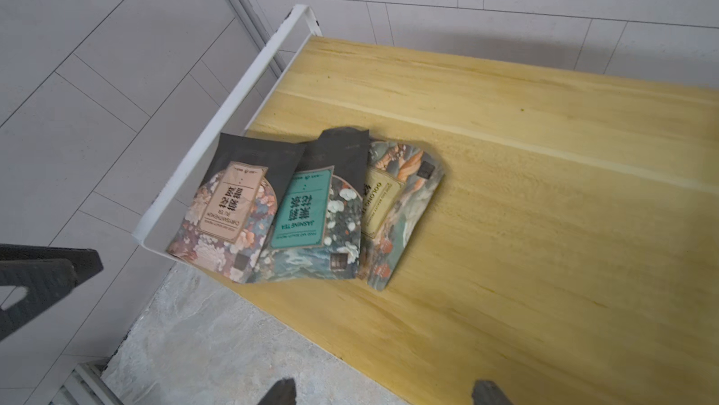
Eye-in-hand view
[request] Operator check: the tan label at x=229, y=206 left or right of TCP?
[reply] Left
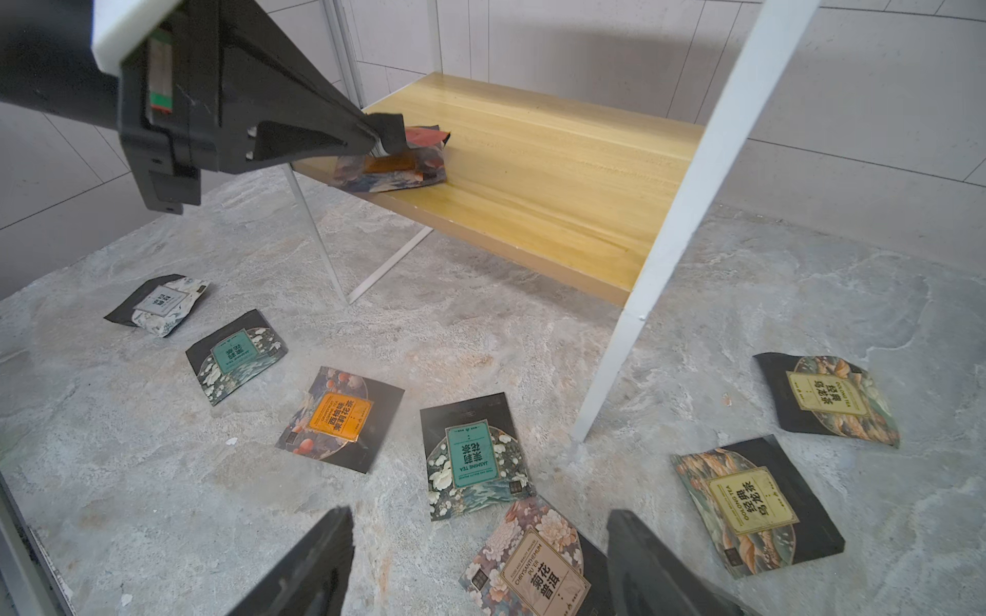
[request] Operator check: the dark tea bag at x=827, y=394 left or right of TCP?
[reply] Right
